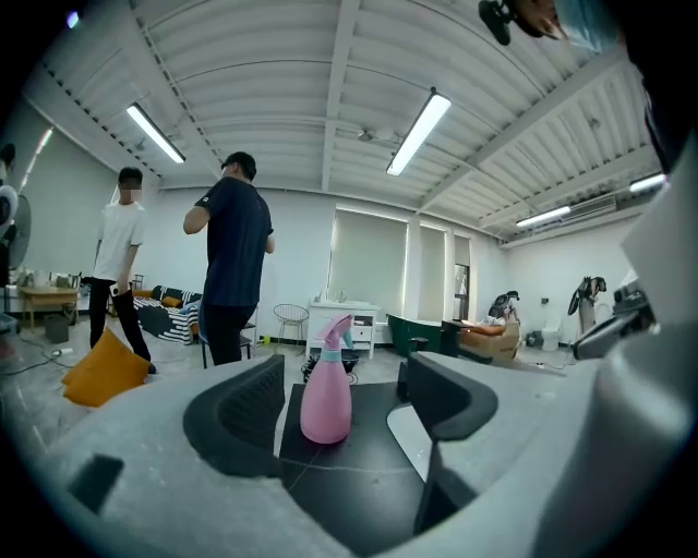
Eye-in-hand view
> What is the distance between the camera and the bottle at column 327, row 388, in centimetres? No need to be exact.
21 centimetres
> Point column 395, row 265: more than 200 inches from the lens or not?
no
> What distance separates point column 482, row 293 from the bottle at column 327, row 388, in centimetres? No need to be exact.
465 centimetres
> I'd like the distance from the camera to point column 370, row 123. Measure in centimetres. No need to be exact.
142 centimetres
